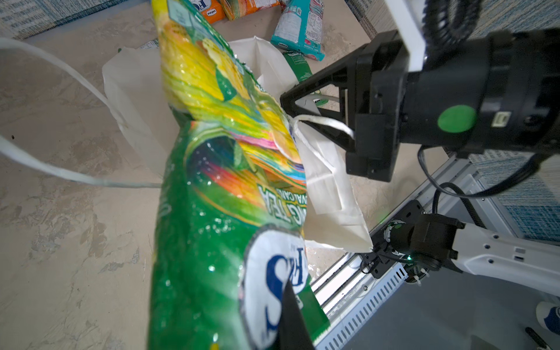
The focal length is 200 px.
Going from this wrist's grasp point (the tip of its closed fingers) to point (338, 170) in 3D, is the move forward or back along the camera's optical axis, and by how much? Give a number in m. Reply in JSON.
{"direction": "forward", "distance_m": 0.083}

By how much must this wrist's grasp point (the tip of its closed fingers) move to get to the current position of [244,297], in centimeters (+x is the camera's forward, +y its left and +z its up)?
(-3.8, 0.6, 1.6)

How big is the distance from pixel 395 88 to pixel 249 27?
1.654 ft

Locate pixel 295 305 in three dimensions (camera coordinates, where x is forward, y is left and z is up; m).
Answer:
(0.071, -0.010, -0.046)

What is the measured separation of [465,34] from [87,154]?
1.774 ft

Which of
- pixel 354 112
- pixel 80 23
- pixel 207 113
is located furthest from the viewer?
pixel 80 23

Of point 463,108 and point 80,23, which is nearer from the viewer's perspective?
point 463,108

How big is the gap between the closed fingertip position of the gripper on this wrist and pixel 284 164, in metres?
0.055

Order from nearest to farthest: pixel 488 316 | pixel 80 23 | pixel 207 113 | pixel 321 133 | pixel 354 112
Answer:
pixel 207 113 → pixel 354 112 → pixel 321 133 → pixel 80 23 → pixel 488 316

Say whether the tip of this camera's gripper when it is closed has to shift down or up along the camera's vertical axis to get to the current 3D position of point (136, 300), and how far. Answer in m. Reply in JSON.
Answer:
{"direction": "down", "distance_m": 0.175}

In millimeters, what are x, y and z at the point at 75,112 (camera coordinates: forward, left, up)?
(393, 390, 107)

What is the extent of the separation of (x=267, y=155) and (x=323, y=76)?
0.086 meters

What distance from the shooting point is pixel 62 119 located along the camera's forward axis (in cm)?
38.8

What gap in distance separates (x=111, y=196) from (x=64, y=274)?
0.144 metres

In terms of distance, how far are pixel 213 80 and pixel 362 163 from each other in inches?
4.00

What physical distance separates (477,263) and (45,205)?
717 millimetres

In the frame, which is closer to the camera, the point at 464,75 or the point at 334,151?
the point at 464,75

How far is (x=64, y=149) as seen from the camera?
1.245 feet

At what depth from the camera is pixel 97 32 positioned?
0.428 m

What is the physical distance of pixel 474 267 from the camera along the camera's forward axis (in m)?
0.279

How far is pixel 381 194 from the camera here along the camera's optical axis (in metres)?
0.474

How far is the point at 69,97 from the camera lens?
1.301 ft

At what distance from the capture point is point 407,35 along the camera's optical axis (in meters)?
0.099

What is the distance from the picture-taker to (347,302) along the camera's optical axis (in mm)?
419

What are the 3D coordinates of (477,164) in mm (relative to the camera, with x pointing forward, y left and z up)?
(524, -562, 10)

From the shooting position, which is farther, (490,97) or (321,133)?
(321,133)

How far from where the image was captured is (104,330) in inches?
13.52
